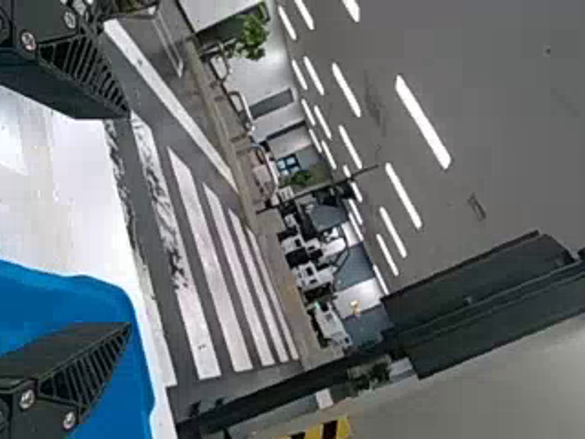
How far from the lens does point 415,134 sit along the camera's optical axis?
515.4 cm

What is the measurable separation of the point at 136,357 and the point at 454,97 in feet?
13.155

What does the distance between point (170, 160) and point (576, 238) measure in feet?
11.193

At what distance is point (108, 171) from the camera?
647 millimetres

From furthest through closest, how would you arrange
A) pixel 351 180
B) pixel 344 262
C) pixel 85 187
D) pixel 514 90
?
pixel 344 262 > pixel 351 180 > pixel 514 90 > pixel 85 187

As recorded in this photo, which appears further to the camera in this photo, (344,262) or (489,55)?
(344,262)

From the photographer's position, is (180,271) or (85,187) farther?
(180,271)

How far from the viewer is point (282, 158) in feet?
27.016

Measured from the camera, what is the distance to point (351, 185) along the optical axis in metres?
7.715

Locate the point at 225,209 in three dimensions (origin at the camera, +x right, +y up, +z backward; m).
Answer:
(-0.931, 0.141, -5.458)

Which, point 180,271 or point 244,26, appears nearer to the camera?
point 180,271

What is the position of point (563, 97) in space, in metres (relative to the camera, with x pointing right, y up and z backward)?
(1.647, 0.742, -2.485)

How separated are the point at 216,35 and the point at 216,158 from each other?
293.8cm

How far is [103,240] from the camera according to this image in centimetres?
54.2

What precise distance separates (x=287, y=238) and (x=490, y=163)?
597.0 cm

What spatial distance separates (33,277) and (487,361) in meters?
2.394

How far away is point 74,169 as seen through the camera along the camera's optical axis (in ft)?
1.781

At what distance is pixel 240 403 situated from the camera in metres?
1.531

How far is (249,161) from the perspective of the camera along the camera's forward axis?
8.085 metres

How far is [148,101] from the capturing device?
398.5 centimetres

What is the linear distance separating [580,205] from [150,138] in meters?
3.356

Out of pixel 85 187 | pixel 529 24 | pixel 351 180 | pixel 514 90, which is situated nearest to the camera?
pixel 85 187

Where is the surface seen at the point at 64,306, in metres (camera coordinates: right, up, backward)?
(-0.205, -0.078, -0.344)
